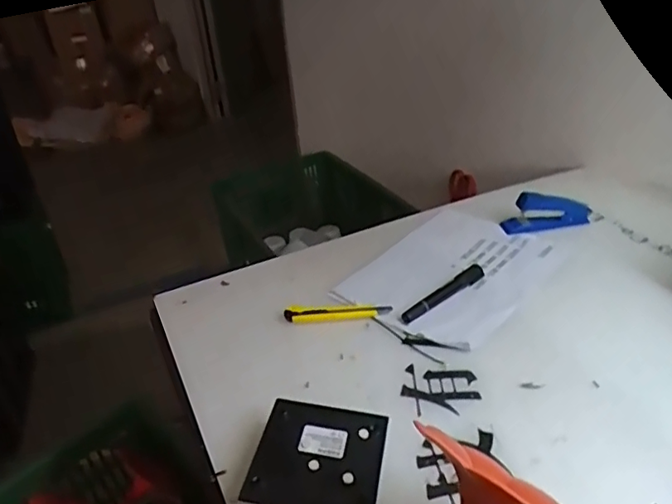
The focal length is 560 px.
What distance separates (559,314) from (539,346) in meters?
0.07

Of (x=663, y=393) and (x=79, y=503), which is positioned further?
(x=79, y=503)

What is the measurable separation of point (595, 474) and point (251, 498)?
291 mm

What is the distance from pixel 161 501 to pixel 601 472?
0.73 meters

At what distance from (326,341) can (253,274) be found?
183 mm

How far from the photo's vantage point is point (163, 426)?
38.26 inches

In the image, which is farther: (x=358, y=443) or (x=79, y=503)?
(x=79, y=503)

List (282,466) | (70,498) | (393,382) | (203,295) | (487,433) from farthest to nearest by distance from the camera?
(70,498)
(203,295)
(393,382)
(487,433)
(282,466)

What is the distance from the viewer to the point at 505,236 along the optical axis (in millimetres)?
828

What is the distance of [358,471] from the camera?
46.6 centimetres

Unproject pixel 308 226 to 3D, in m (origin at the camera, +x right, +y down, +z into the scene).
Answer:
(-0.108, -0.100, 2.196)

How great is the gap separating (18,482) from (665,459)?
91.9 cm

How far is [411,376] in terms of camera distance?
59.3 cm

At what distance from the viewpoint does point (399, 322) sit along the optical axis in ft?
2.21

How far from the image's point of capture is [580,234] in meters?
0.83

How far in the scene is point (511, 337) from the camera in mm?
631

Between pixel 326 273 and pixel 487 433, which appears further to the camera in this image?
pixel 326 273

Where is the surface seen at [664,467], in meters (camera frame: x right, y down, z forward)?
(0.282, 0.185, 0.477)

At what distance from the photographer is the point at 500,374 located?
1.913 ft

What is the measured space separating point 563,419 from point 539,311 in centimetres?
17.0

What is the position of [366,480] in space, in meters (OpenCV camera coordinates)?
(0.025, 0.188, 0.457)

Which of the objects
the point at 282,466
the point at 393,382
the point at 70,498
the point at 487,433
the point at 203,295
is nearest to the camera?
the point at 282,466

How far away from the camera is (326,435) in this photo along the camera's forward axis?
49.6cm
